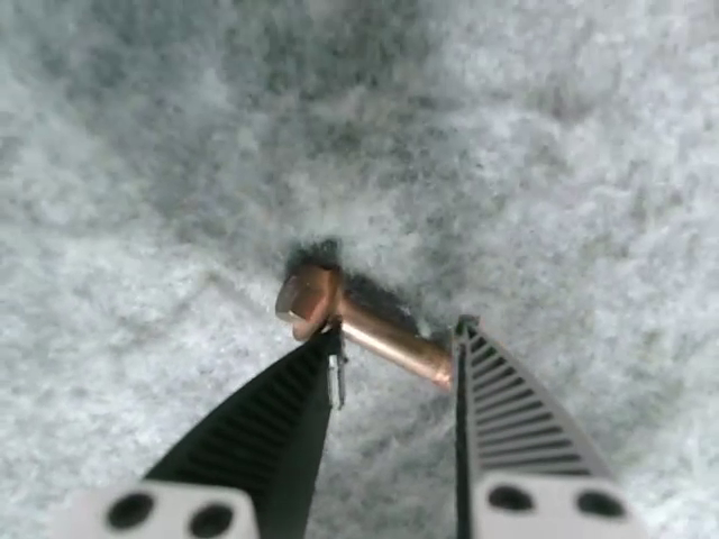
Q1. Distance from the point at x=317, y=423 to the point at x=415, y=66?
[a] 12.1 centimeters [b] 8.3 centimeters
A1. [b]

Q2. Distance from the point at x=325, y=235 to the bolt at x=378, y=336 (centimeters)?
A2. 3.0 centimeters

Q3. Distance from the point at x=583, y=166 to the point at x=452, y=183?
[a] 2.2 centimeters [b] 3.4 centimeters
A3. [b]

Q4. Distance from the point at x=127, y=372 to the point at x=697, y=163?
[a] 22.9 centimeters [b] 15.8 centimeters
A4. [b]

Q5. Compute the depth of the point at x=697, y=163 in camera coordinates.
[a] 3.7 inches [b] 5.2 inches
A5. [b]

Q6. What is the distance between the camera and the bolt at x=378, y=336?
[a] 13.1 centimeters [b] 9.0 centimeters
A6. [a]

